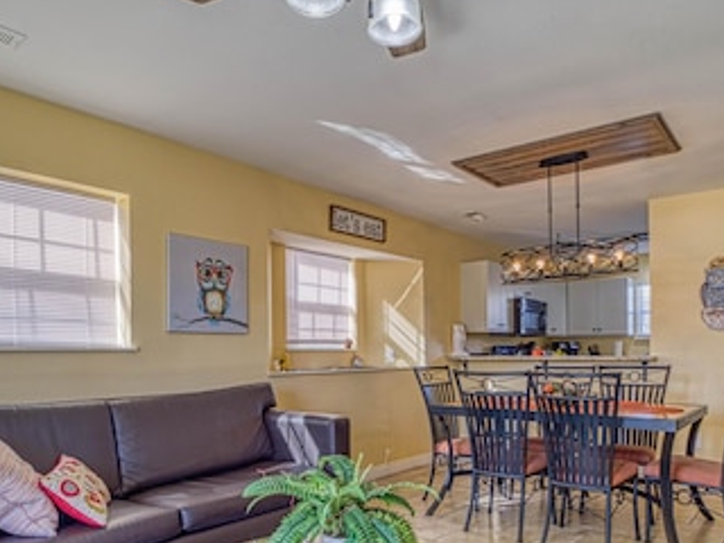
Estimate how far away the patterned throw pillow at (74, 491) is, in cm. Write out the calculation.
Edge pixels: (48, 471), (106, 526)
Real span: about 32.3 cm
Span in pixels = sqrt((106 - 48)^2 + (526 - 471)^2) = 80 px
Focal length: about 580 px
Distance from the camera = focal length * real span / span in pixels = 580 * 32.3 / 80 = 234.2 cm
